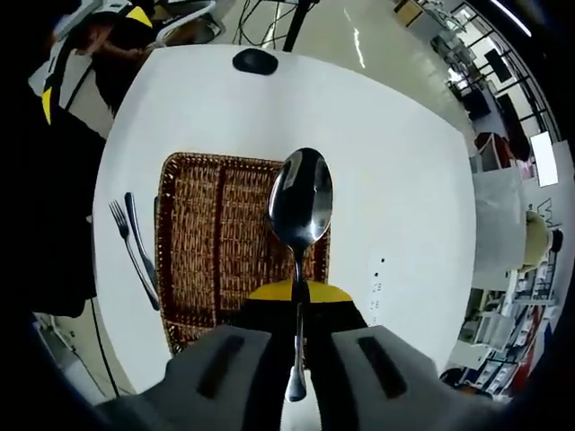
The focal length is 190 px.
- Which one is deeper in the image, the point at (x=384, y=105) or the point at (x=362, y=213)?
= point at (x=384, y=105)
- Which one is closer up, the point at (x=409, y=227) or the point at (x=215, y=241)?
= point at (x=215, y=241)
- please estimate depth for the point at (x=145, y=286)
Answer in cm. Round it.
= 23
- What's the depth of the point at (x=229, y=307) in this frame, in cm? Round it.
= 26
